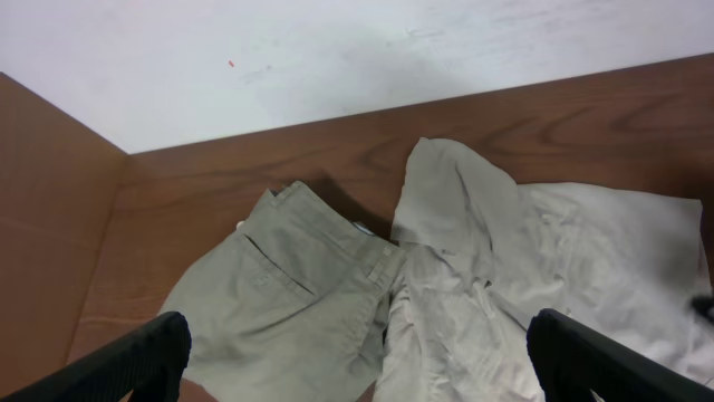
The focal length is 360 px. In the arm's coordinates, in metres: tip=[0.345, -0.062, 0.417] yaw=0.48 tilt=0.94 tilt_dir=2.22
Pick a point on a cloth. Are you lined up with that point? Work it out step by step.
Cloth: at (281, 299)
Where the gripper would land, going straight down: (427, 371)
Offset right in the image ≈ -0.158 m
Offset up in the image ≈ 0.073 m
Image right, in the arm's axes = (cos(yaw), sin(yaw)) = (cos(0.48), sin(0.48)) = (0.887, 0.462)
Image up, in the arm's axes = (-sin(yaw), cos(yaw)) = (-0.462, 0.887)
Move = offset right × image right + offset up × image up = -0.158 × (0.887, 0.462) + 0.073 × (-0.462, 0.887) = (-0.174, -0.008) m
Goal = tip + move = (0.345, -0.062) + (-0.174, -0.008) = (0.171, -0.070) m
Distance to move = √((-0.174)² + (-0.008)²) = 0.174 m
Lined up (within 0.02 m)? 0.174 ≥ 0.02, so no
